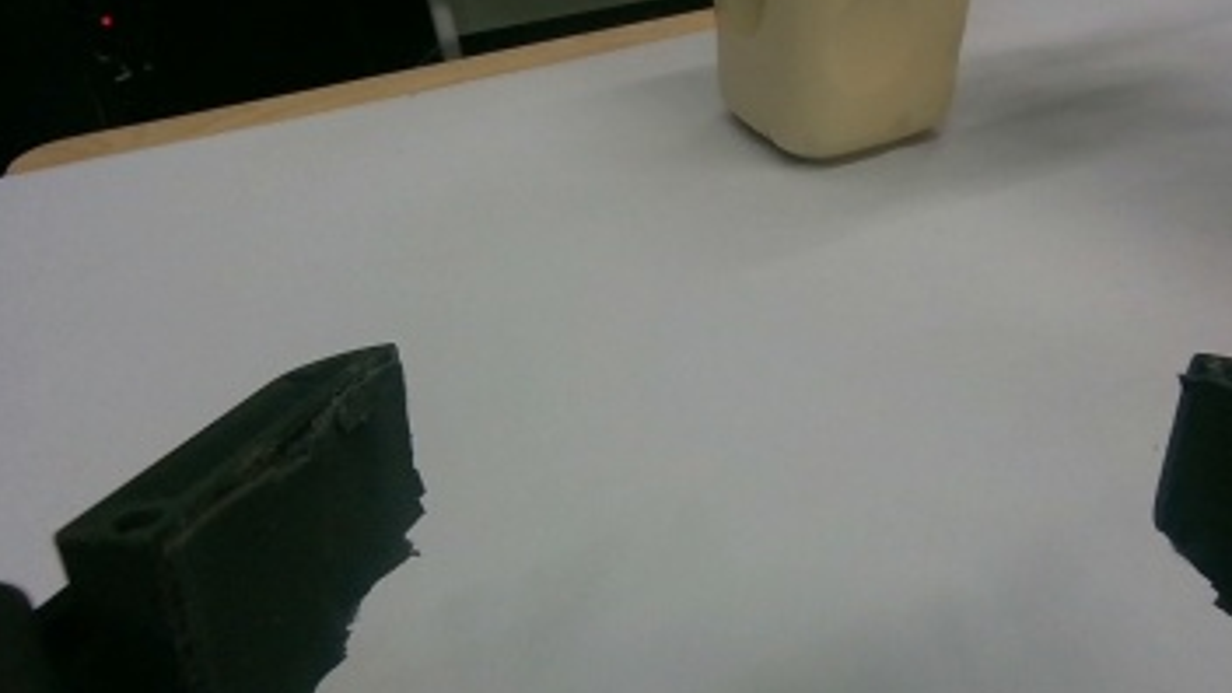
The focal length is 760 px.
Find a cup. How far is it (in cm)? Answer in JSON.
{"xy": [841, 36], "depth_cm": 27.3}
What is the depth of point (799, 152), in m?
0.305
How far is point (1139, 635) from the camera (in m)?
0.156
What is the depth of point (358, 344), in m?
0.238
